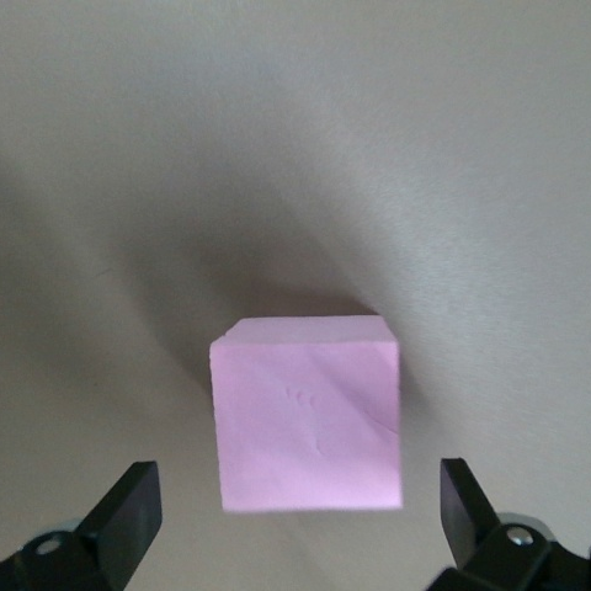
Prompt: from the fingertips, is the pink block under 2 cm away
Reply YES or NO.
Response: NO

